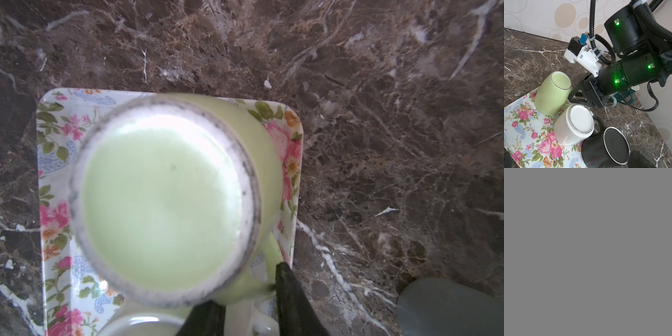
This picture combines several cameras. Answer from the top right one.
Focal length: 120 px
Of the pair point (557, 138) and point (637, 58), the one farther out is point (557, 138).
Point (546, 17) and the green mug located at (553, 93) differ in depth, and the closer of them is the green mug located at (553, 93).
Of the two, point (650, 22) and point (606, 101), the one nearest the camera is point (650, 22).
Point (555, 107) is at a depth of 12.0 inches.
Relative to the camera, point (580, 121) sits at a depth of 11.3 inches.
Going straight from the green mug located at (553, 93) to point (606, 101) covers 4.9 inches.
